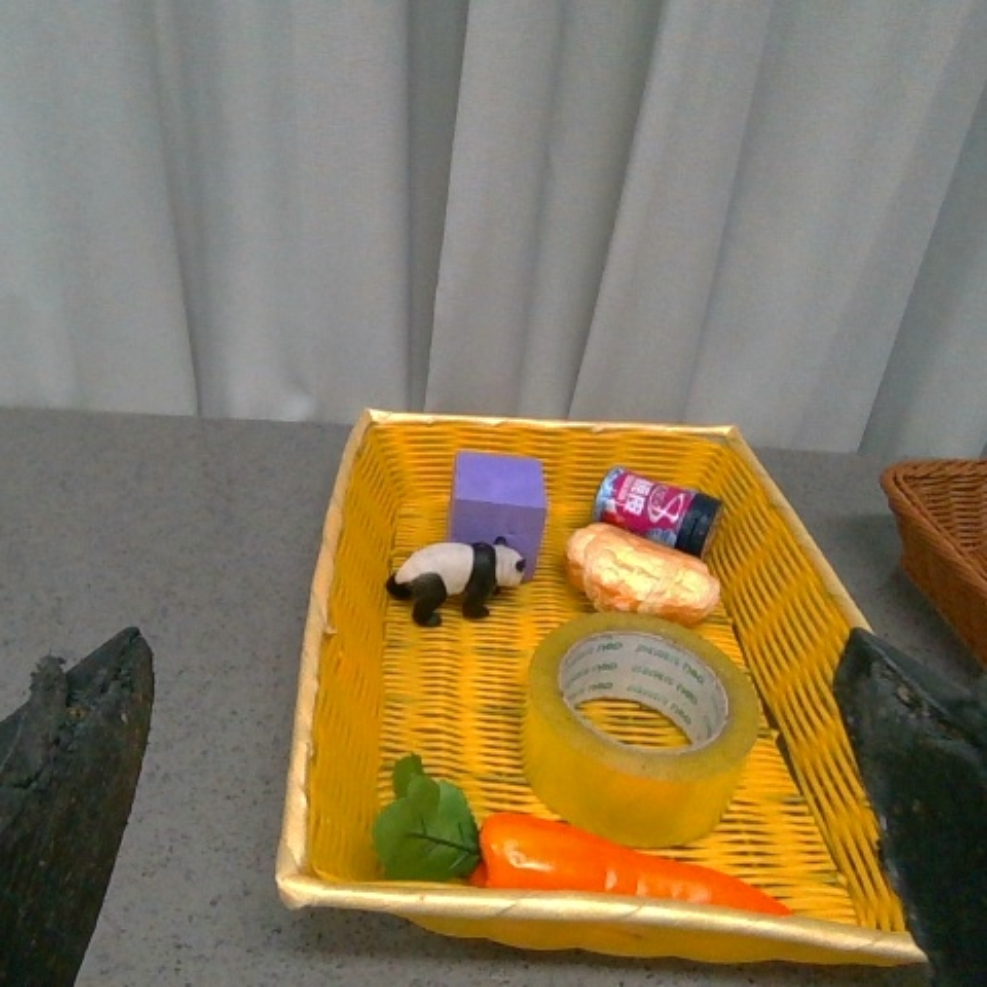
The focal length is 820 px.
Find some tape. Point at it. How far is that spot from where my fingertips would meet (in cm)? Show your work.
Where the fingertips would meet: pixel (493, 654), depth ≈ 10.2 cm
Tape: pixel (642, 796), depth ≈ 36.7 cm
Forward = object depth − fingertip depth = 36.7 − 10.2 = 26.5 cm
Right of the fingertips ≈ 9.4 cm
Down from the fingertips ≈ 11.3 cm
Straight-line distance = √(forward² + right² + down²) = √(26.5² + 9.4² + 11.3²) = 30.3 cm
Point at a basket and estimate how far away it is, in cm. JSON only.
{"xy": [391, 687], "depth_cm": 46.5}
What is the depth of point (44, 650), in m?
0.484
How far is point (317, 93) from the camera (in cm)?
58.1
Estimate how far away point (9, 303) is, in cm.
67.8
